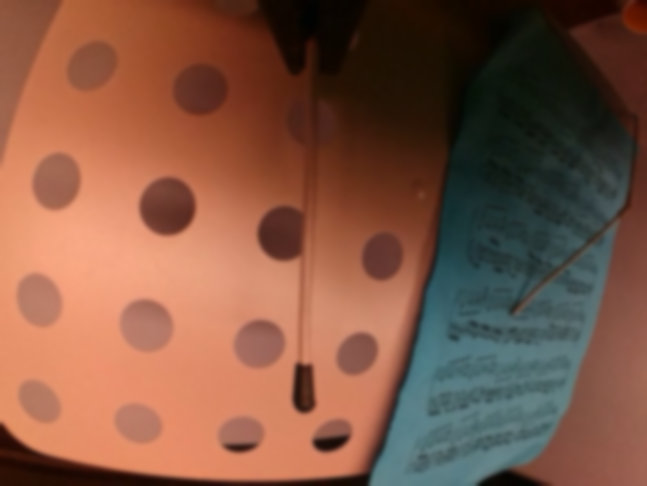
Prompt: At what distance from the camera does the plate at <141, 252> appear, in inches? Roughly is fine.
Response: 4

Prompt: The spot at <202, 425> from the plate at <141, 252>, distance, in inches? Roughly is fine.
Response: 3

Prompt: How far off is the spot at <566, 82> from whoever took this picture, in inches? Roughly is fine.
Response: 6

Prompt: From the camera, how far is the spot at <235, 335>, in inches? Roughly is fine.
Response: 5

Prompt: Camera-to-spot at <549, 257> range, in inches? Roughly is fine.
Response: 7

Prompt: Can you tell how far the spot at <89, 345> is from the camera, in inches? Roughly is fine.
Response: 4

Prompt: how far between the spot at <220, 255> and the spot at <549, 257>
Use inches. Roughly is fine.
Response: 8

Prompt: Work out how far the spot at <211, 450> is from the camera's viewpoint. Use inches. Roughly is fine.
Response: 5

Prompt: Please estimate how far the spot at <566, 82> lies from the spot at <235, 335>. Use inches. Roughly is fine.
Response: 9

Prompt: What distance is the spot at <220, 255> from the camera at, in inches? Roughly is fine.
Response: 5

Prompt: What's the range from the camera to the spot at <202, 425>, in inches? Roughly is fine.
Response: 5

